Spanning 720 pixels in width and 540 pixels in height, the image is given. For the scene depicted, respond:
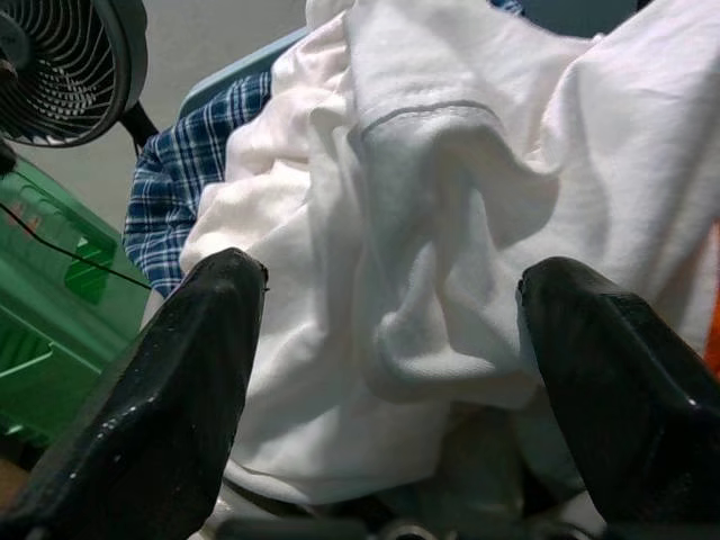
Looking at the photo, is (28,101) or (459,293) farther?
(28,101)

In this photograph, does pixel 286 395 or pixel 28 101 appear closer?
pixel 286 395

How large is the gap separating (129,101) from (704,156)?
0.592m

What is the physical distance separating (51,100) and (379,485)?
1.959ft

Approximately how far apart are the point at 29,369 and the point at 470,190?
904 millimetres

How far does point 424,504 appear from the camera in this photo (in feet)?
0.617

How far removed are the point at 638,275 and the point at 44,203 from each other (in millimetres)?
930

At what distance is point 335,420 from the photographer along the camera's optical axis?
0.506ft

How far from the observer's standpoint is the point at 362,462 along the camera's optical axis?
5.94 inches

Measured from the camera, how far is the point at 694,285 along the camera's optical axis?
0.111 m

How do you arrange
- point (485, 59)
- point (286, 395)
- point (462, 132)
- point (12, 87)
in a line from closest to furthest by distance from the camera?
point (462, 132) → point (485, 59) → point (286, 395) → point (12, 87)

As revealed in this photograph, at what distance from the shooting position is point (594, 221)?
0.109 metres

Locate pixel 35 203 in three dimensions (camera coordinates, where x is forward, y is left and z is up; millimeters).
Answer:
(770, 567, 95)

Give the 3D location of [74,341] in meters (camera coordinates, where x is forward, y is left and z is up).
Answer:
(0.736, 0.478, -0.139)

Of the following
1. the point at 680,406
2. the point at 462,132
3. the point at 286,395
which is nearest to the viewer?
the point at 680,406

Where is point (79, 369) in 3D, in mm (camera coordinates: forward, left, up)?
(785, 502, -198)

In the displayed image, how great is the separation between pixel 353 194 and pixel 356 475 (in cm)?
9.7

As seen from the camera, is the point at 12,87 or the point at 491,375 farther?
the point at 12,87

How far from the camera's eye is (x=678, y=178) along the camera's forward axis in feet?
0.351

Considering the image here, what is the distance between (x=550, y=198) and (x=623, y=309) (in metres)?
0.046

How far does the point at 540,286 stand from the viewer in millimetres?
91

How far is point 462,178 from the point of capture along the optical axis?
101mm

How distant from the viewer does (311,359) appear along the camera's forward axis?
145 mm
